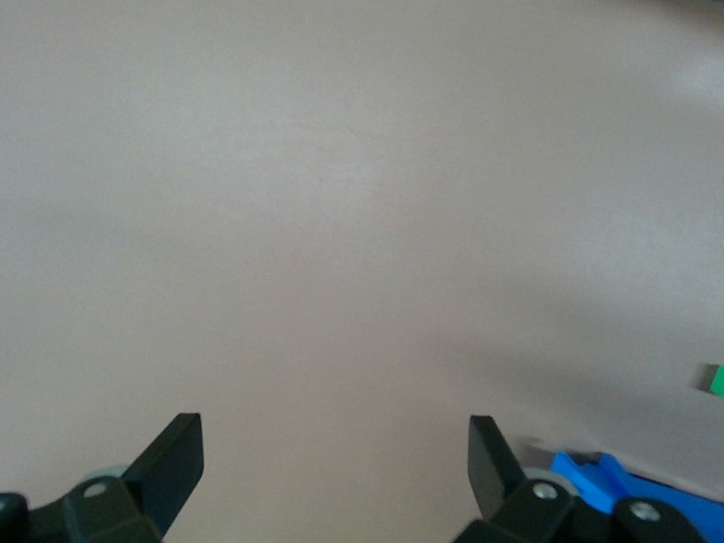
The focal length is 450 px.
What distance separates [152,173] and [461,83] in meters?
0.434

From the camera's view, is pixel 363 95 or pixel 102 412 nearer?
pixel 363 95

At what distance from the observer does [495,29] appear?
550mm

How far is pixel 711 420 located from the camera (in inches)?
22.25

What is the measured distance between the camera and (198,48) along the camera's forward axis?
0.605m

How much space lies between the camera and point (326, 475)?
646mm

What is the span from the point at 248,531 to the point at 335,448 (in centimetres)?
19.4

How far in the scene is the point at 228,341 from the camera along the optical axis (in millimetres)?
645

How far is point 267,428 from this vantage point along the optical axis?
65.1 centimetres

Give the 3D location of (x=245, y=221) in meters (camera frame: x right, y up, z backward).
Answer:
(-0.160, 0.068, -0.623)

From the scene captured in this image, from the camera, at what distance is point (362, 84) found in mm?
580

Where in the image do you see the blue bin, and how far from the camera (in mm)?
(619, 483), 531 mm

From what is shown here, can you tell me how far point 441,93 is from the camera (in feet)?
1.862

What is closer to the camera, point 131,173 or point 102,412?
point 131,173

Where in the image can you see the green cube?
(722, 383)

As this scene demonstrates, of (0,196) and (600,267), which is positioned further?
(0,196)

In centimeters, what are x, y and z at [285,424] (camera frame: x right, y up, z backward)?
(-10.8, -21.8, -64.6)

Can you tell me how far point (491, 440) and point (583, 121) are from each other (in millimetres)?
532

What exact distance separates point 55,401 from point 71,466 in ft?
0.345
